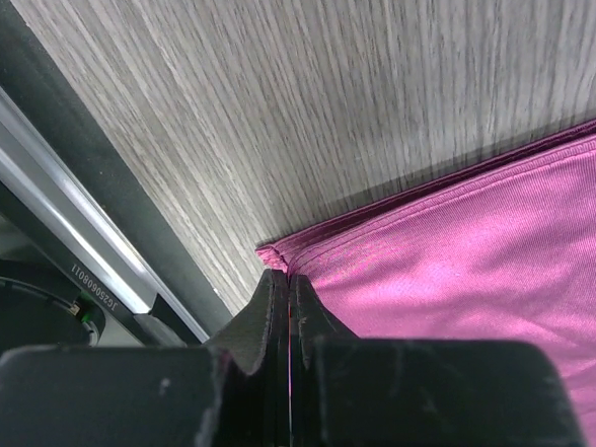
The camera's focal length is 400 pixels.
How far are pixel <381, 222> and pixel <564, 239> from each other?
Options: 7.0cm | 14.0cm
Answer: 7.0cm
need distance pixel <580, 300> to pixel <8, 224>
Options: 24.2cm | 17.0cm
Answer: 24.2cm
Does pixel <361, 271> or pixel <585, 154> sit farther from the camera?
Options: pixel <361, 271> | pixel <585, 154>
Answer: pixel <361, 271>
Compute the norm of the vector from pixel <360, 214> to pixel <585, 154>.
Options: 7.3cm | 1.9cm | 3.7cm
Answer: 7.3cm
How far does pixel <564, 239> lie from the point of view of this shot?
Options: 10.6cm | 14.9cm
Answer: 14.9cm
